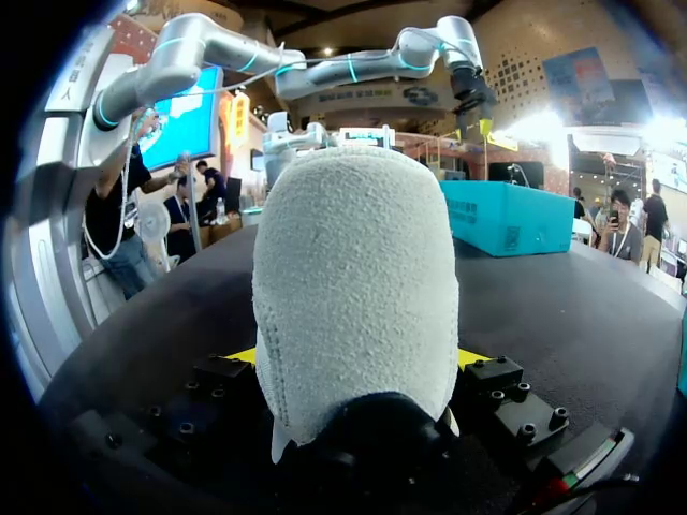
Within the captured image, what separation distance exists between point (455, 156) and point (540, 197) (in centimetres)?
626.3

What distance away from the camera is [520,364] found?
130 mm

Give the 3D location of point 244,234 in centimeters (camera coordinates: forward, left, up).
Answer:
(65.3, 36.6, 9.5)

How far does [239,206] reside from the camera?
193.2 cm

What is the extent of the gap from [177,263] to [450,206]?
229.6cm

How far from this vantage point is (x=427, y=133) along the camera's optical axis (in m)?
5.840

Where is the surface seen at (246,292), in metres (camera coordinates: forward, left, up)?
(0.265, 0.145, -0.037)

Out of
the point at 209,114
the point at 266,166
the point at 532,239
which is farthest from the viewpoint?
the point at 266,166

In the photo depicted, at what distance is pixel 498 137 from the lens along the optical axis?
4369 mm

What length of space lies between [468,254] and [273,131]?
1.995 meters

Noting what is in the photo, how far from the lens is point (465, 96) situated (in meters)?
0.374

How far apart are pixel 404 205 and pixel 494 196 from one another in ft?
1.304

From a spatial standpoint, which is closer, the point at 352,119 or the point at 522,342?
the point at 522,342

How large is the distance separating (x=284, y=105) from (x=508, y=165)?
6437mm

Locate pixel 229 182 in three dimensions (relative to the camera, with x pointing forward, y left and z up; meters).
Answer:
(1.653, 1.133, 0.709)

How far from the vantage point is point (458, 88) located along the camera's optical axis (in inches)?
14.75

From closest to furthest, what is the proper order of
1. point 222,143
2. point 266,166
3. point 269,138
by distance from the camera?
1. point 269,138
2. point 266,166
3. point 222,143

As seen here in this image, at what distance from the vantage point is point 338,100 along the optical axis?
207.78 inches

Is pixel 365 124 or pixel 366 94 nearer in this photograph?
pixel 366 94

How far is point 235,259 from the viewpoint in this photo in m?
0.402

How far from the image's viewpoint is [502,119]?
4324 millimetres

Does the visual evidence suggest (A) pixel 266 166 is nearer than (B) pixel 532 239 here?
No

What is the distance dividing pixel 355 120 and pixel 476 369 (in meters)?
7.082
